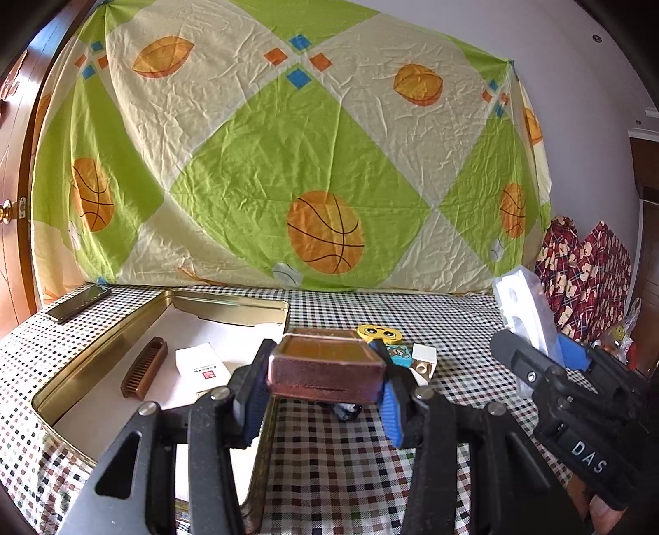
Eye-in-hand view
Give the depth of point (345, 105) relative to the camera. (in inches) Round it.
16
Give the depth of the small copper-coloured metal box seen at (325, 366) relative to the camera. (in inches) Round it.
3
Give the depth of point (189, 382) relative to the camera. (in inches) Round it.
7
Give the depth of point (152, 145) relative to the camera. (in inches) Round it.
14
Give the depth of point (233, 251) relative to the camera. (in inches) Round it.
18
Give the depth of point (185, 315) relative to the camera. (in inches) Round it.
13
